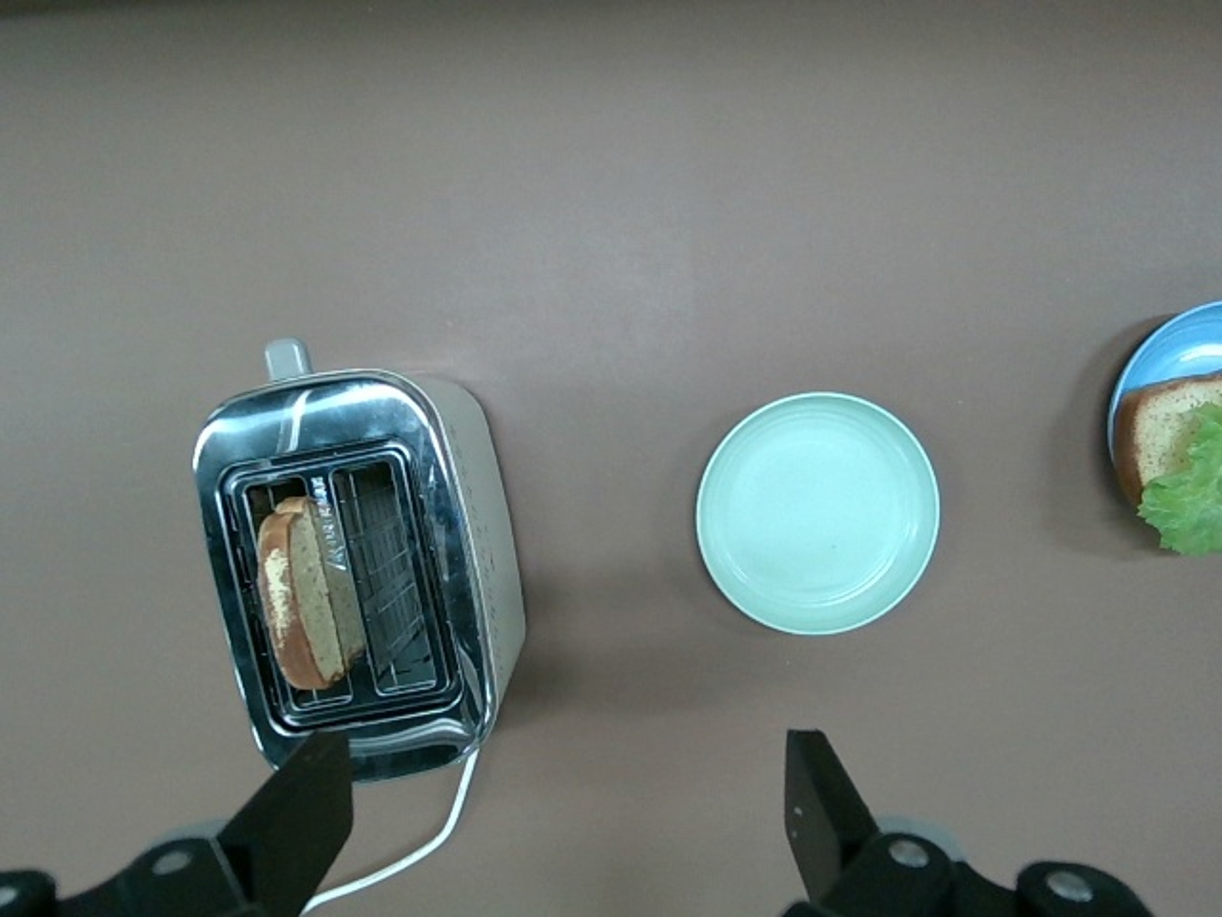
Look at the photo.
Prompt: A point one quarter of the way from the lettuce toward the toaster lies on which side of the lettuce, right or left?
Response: left

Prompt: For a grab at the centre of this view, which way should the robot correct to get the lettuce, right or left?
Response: right

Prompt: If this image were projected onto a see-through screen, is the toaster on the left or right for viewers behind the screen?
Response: right

